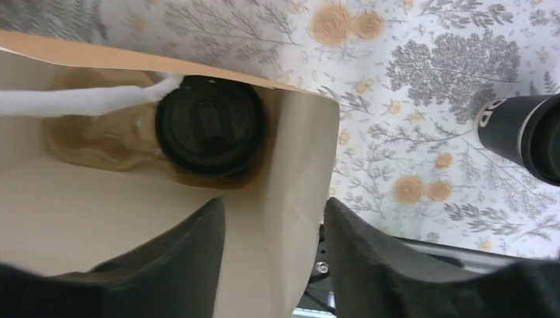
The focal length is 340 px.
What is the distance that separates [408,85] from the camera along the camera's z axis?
0.397m

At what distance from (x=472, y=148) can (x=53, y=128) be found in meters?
0.475

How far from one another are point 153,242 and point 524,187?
483 mm

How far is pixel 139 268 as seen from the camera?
7.5cm

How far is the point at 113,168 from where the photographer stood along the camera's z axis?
34.5 cm

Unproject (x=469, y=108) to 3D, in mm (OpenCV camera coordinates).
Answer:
(226, -60, 405)

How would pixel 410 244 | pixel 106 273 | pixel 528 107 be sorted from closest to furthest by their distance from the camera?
pixel 106 273 → pixel 528 107 → pixel 410 244

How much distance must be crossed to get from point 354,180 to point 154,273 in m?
0.370

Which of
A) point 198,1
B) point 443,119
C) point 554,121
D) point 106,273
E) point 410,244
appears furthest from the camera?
point 410,244

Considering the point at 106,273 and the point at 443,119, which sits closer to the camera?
the point at 106,273

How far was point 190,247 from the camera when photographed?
92 millimetres

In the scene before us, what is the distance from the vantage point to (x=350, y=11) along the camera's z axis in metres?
0.376

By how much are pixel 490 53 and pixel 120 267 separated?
44.5cm

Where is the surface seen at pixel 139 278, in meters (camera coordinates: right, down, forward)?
(-0.028, 0.024, 0.066)

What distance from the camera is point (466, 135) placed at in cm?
41.3

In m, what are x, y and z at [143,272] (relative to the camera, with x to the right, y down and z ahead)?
(-0.029, 0.024, 0.071)

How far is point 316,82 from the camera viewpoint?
15.45 inches

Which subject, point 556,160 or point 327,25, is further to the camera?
point 327,25

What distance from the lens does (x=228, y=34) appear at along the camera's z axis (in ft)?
1.237

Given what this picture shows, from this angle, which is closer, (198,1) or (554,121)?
(554,121)

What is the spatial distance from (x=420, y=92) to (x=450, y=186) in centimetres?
12.8

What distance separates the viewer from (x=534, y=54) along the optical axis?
39.2 centimetres
